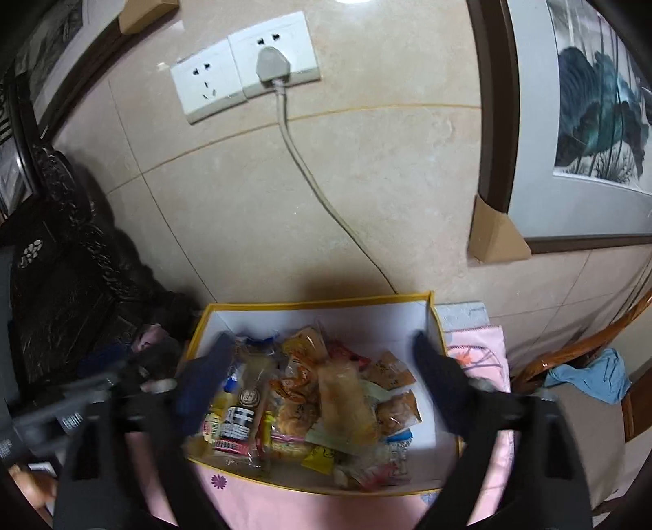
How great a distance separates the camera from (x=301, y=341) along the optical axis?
0.332m

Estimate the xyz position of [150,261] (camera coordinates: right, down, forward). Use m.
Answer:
(-0.361, -0.012, 0.437)

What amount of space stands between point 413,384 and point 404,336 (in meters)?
0.076

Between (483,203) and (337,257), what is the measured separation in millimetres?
219

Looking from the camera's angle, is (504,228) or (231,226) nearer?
(504,228)

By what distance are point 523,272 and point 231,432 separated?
502mm

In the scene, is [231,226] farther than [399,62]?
Yes

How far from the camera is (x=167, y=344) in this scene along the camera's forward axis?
0.435ft

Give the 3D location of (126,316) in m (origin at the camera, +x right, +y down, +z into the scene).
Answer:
(-0.433, 0.110, 0.419)

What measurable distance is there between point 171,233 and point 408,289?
0.417 meters

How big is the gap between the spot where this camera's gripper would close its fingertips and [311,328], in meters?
0.222

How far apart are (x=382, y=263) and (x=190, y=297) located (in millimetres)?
411

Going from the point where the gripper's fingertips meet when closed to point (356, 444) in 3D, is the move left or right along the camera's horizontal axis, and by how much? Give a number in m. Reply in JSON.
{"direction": "right", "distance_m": 0.037}

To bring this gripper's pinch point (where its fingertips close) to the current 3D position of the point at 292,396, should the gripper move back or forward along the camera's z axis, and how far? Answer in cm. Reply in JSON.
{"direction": "forward", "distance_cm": 16.0}

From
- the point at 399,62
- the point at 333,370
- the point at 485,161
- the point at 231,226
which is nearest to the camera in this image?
the point at 399,62

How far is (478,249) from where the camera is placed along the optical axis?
0.950 feet

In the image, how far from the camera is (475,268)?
353 millimetres

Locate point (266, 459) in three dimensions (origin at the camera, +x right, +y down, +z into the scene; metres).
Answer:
(-0.073, 0.251, 0.250)

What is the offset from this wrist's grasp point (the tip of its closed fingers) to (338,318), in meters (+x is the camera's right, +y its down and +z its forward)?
(0.020, 0.033, 0.206)

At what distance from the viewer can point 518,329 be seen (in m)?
0.459

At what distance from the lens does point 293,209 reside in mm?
324

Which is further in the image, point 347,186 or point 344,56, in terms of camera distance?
point 347,186

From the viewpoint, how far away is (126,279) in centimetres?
35.6

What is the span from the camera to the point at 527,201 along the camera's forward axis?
226 mm

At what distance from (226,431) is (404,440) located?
0.213 meters

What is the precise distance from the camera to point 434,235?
32.3 cm

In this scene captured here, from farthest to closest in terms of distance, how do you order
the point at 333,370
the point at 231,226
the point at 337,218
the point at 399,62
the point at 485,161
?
the point at 231,226, the point at 337,218, the point at 333,370, the point at 485,161, the point at 399,62
